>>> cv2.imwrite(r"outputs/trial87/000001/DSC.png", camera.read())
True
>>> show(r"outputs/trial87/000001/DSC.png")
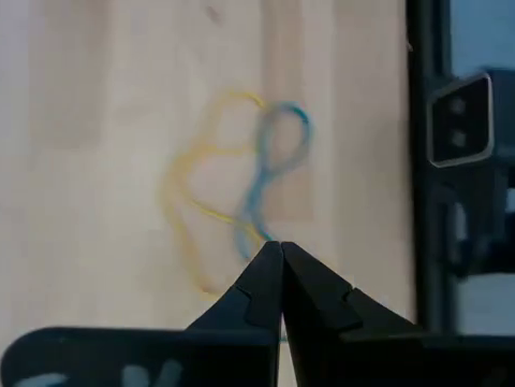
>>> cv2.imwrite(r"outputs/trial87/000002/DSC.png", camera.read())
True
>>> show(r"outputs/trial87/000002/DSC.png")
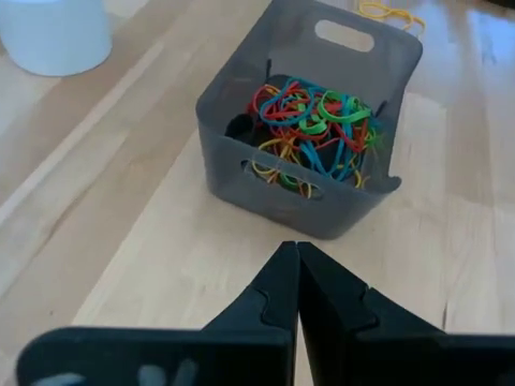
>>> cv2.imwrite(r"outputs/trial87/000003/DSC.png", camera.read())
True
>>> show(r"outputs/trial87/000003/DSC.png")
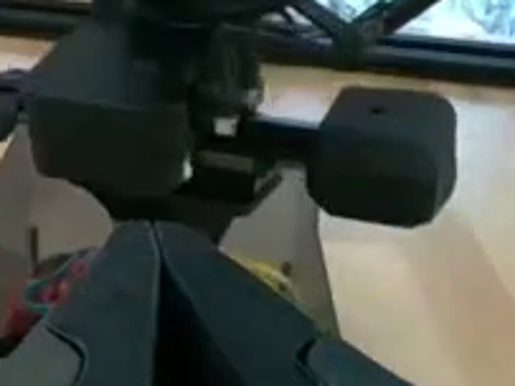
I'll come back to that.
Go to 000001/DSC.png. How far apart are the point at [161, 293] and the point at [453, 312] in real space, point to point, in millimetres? They're about 174 millimeters apart.
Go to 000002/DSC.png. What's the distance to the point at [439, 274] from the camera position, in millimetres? The point at [439, 274] sits about 272 millimeters away.
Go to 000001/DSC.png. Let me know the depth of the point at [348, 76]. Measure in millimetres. It's about 224 millimeters away.
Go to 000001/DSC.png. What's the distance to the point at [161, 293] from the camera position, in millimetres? Looks like 197 millimeters.
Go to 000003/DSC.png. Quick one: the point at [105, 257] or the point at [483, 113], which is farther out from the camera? It would be the point at [483, 113].
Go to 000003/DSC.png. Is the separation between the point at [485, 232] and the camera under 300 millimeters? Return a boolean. false
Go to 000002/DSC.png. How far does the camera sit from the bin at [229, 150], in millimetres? I'd say 223 millimeters.
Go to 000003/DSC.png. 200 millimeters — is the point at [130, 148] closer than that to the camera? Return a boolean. false
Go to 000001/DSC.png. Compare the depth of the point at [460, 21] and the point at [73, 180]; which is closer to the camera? Going with the point at [73, 180].
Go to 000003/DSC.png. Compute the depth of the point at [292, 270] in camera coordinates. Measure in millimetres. About 414 millimeters from the camera.
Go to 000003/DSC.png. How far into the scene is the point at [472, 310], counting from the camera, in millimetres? The camera is 449 millimeters from the point at [472, 310].
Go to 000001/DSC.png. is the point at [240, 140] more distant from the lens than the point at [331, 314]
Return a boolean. true
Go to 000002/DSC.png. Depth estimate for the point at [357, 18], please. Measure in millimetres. Estimated at 315 millimeters.
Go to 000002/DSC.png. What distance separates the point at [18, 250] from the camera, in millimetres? About 233 millimeters from the camera.
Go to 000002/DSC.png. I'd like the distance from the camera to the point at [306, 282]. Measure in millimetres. That's 84 millimeters.
